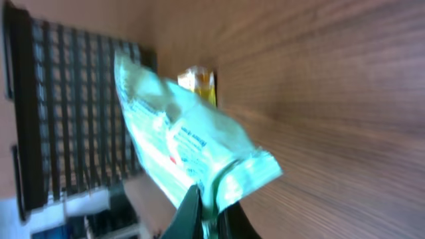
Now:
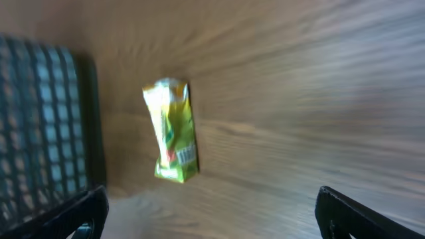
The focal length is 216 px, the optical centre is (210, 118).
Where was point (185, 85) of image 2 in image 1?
[211, 73]
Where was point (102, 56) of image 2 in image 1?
[161, 49]
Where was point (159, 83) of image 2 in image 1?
[189, 70]
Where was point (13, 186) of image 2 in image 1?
[90, 143]
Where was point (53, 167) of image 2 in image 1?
[116, 137]
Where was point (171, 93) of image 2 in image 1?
[197, 78]
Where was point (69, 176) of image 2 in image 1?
[128, 144]
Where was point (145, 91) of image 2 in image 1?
[179, 77]
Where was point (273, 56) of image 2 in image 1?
[281, 47]
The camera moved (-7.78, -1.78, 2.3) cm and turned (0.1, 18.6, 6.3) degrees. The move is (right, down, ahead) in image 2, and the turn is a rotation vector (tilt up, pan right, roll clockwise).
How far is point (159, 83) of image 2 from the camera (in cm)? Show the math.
In image 1: (189, 70)
Lens distortion: small
With the camera's turn undone = (189, 70) rotated by (-0.1, -18.6, -6.3) degrees = (107, 73)
Shift in x = 107 - 159 = -52 px
Pixels from centre = 107 - 210 = -103 px
Depth = (focal length · move right - pixels from centre · move ahead) / shift = (216 · (-7.78) - (-103) · 2.3) / (-52) = (-1680.48 - (-236.9)) / (-52) = -1443.58 / (-52) = 27.8 cm
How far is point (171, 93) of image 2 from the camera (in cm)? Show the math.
In image 1: (197, 78)
Lens distortion: small
With the camera's turn undone = (197, 78) rotated by (-0.1, -18.6, -6.3) degrees = (118, 81)
Shift in x = 118 - 171 = -53 px
Pixels from centre = 118 - 210 = -92 px
Depth = (focal length · move right - pixels from centre · move ahead) / shift = (216 · (-7.78) - (-92) · 2.3) / (-53) = (-1680.48 - (-211.6)) / (-53) = -1468.88 / (-53) = 27.7 cm
